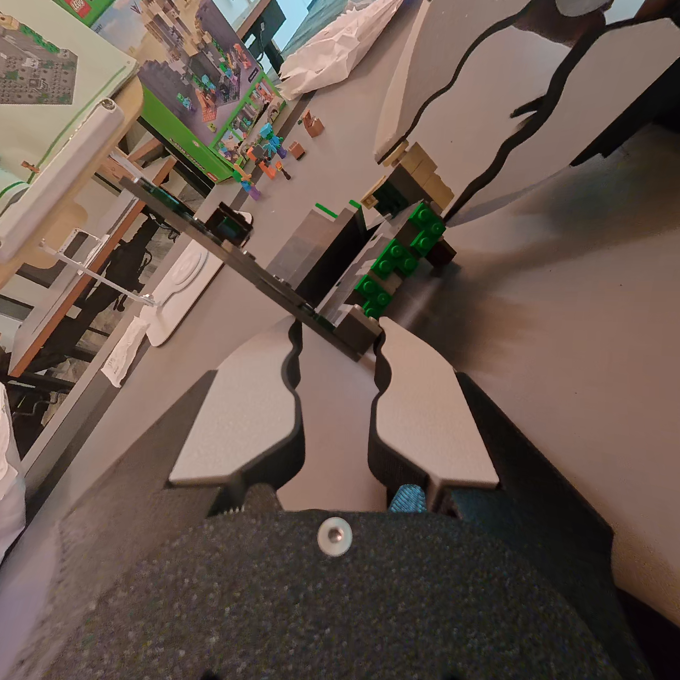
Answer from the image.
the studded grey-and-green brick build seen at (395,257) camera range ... 12.3 cm
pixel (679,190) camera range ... 13.3 cm
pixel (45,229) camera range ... 30.3 cm
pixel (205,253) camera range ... 41.8 cm
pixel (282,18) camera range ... 163.0 cm
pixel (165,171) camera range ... 141.5 cm
